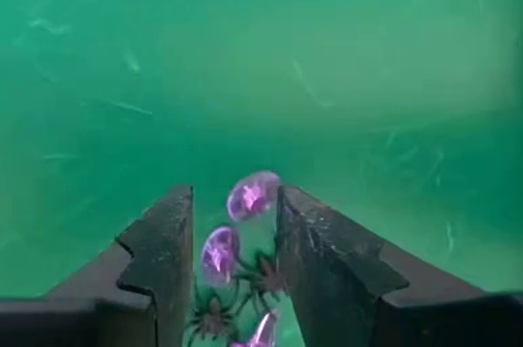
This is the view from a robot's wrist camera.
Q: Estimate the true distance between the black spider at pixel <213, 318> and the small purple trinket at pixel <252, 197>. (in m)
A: 0.052 metres
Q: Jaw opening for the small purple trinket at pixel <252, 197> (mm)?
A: 16 millimetres
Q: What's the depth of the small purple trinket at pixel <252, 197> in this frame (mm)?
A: 178 millimetres
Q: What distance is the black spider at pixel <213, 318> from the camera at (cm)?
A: 17.9 centimetres
